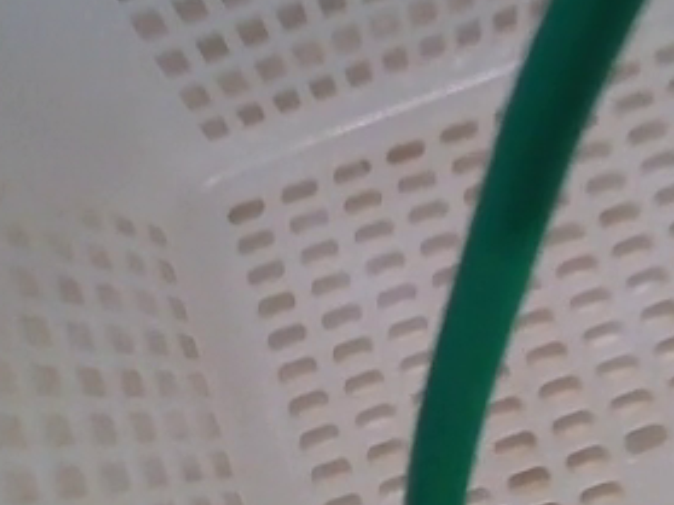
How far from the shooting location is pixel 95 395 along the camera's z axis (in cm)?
20.3

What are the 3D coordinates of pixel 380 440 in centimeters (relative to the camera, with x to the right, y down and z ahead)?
(1.2, 4.9, 24.5)

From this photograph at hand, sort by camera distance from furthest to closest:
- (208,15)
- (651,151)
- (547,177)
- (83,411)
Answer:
(651,151), (208,15), (83,411), (547,177)

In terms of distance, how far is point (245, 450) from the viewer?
248 mm

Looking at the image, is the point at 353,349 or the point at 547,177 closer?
the point at 547,177

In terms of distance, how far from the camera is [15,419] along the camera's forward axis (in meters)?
0.18

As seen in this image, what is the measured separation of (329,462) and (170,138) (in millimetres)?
93

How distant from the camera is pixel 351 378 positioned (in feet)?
0.82

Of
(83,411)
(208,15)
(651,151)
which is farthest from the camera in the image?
(651,151)

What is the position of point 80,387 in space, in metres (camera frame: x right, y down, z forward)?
(-0.052, 0.028, 0.199)

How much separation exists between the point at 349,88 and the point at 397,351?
0.07 meters

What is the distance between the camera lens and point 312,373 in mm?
252

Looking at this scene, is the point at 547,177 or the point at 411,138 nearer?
the point at 547,177

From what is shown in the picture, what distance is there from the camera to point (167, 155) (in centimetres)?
24.9

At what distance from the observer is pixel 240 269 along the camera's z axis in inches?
10.23

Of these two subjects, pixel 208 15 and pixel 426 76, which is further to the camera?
pixel 426 76

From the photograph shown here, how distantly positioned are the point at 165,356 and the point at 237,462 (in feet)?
0.12

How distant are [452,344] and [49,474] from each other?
0.492 feet

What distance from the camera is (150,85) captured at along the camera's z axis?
0.23 meters

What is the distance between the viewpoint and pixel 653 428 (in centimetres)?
23.4

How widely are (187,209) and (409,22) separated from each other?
0.08m

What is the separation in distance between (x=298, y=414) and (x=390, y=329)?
0.03m

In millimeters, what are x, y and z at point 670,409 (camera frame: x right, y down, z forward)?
(84, 40, 234)
